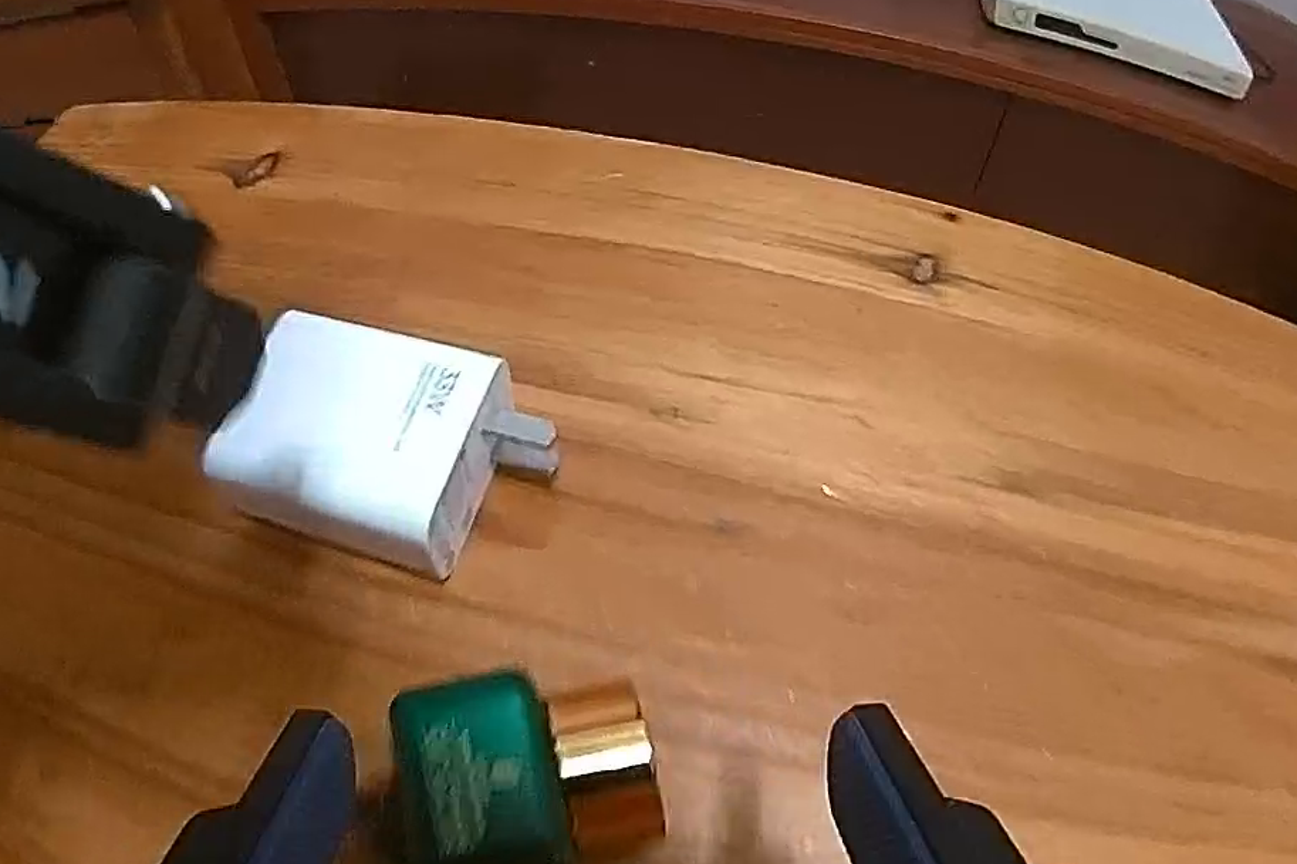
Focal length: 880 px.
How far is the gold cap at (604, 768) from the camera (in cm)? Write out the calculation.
Real span ≈ 1.6 cm
Opposite edges: (560, 777), (654, 759)
Span in the image = √((654 - 560)² + (777 - 759)²) = 96 px
Depth = focal length · real span / span in the image = 880 · 1.6 / 96 = 14.7 cm
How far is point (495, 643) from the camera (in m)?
0.182
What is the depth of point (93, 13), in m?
0.725
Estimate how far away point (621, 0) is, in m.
0.765
